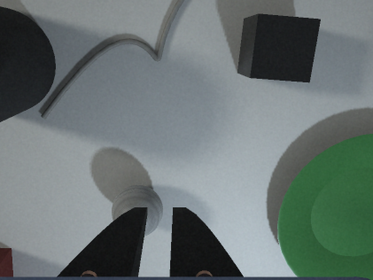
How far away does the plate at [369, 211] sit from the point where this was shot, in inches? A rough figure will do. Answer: Roughly 11 in.
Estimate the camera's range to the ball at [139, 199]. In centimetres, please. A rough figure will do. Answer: Roughly 24 cm.
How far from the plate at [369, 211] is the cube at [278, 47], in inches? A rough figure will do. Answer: Roughly 7 in.
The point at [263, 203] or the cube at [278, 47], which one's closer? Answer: The cube at [278, 47].
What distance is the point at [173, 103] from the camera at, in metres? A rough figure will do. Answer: Roughly 0.26 m.
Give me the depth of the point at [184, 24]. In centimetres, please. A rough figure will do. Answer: Roughly 24 cm.
